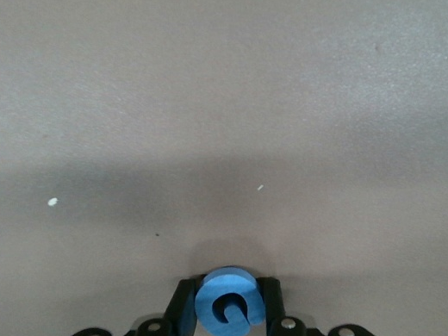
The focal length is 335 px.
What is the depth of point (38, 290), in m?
0.167
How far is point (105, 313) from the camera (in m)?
0.167
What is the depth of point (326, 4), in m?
0.142
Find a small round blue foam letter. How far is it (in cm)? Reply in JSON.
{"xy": [225, 302], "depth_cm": 15.1}
